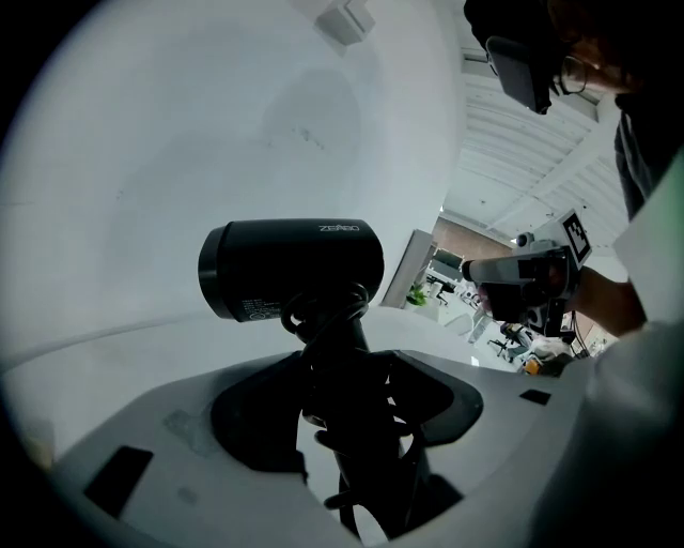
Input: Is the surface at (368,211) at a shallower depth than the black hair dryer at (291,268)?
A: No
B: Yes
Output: A
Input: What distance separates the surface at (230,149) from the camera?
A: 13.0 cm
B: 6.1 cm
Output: A
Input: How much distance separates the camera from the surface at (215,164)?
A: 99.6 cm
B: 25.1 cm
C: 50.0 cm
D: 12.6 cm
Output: D
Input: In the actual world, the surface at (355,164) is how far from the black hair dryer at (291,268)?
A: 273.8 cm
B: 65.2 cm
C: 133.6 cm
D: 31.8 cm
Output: D
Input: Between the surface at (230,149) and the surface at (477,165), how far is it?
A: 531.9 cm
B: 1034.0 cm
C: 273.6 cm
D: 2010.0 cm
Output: C
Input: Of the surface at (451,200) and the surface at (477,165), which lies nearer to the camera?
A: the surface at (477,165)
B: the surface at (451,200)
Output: A
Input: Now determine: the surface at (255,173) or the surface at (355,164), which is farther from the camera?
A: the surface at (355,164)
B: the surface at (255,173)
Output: A
